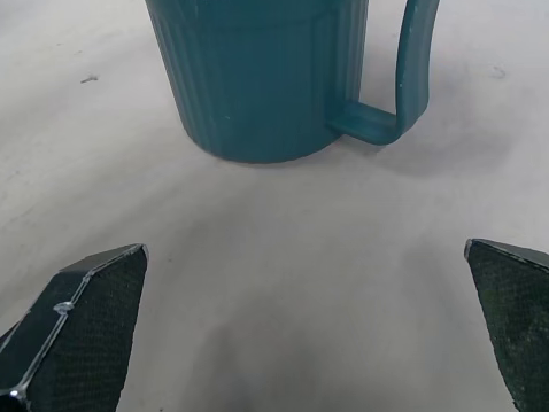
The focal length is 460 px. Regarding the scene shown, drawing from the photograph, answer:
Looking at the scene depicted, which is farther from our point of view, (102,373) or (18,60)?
(18,60)

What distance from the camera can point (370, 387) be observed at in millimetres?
103

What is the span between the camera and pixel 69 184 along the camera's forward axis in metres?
0.158

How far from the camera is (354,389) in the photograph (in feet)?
0.339

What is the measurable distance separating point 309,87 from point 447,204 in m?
0.056

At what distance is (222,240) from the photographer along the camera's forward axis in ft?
0.444

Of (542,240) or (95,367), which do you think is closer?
(95,367)

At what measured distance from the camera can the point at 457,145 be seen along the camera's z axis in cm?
15.7

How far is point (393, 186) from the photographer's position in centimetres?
14.8

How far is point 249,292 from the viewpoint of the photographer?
0.123 metres

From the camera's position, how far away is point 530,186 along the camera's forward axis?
0.143m

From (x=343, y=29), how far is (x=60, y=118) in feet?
0.401

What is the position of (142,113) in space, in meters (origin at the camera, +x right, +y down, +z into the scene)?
(-0.054, -0.038, 0.184)

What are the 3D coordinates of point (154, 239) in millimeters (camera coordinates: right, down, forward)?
(-37, 10, 138)

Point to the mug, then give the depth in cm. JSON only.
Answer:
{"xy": [255, 47], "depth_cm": 12.7}

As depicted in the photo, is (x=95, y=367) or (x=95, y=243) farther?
(x=95, y=243)

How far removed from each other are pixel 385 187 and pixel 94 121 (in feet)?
0.387

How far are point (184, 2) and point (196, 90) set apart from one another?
31 millimetres
